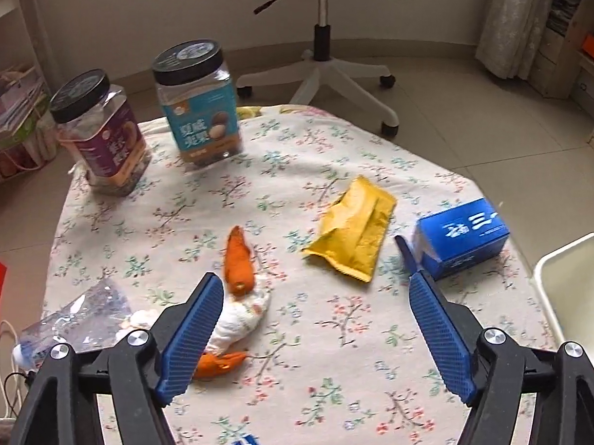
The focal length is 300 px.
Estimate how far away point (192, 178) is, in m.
0.392
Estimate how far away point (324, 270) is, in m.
0.315
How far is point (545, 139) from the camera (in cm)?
94.2
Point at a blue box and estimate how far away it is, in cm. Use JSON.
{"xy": [453, 239], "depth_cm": 29.1}
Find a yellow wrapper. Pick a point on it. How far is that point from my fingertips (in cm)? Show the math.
Where the fingertips would meet: pixel (316, 278), depth ≈ 13.1 cm
Yellow wrapper: pixel (353, 228), depth ≈ 32.6 cm
Ahead = object depth - fingertip depth = 32.6 - 13.1 = 19.5 cm
Right of the fingertips ≈ 4.1 cm
Down from the fingertips ≈ -0.4 cm
Distance = sqrt(ahead^2 + right^2 + down^2) = sqrt(19.5^2 + 4.1^2 + (-0.4)^2) = 19.9 cm
